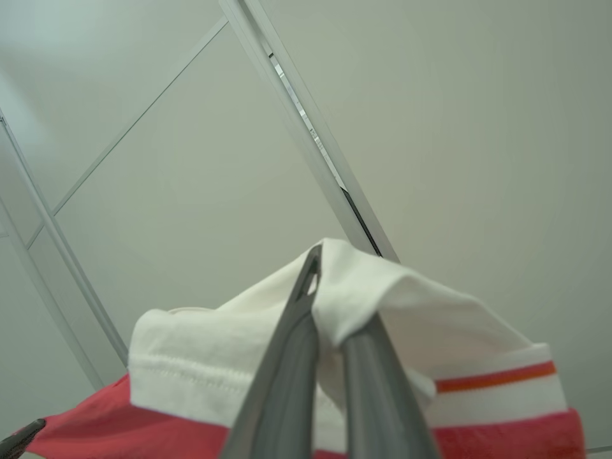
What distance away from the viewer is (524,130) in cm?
43.3

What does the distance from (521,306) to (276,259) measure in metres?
0.461

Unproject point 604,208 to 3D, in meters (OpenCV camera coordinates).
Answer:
(0.415, -0.030, 0.406)

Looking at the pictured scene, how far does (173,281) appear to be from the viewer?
863mm

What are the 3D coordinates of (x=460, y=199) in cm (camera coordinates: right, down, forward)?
(24.9, -4.8, 49.3)

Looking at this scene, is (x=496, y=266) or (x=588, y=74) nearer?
(x=588, y=74)

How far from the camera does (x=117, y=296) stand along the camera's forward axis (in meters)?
0.994

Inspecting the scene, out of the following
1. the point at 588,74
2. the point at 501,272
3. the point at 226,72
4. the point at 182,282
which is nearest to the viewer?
the point at 588,74

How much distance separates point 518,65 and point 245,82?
1.565 ft

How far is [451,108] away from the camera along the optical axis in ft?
1.550

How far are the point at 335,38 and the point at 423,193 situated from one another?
0.305 meters

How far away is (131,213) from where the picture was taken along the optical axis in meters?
0.896

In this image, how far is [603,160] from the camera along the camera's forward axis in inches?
15.57

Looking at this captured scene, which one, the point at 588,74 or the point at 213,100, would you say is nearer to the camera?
the point at 588,74

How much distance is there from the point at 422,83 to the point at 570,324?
1.454 ft

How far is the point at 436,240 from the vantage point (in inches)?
20.66

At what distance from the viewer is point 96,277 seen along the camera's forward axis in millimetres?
1012

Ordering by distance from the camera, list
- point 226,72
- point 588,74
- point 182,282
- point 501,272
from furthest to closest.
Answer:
point 182,282 → point 226,72 → point 501,272 → point 588,74

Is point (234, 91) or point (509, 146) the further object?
point (234, 91)

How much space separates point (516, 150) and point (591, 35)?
0.546 ft

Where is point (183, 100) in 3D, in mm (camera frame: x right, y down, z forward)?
(-280, -294, 721)

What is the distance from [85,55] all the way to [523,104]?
104.9 cm

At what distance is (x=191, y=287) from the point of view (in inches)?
32.87
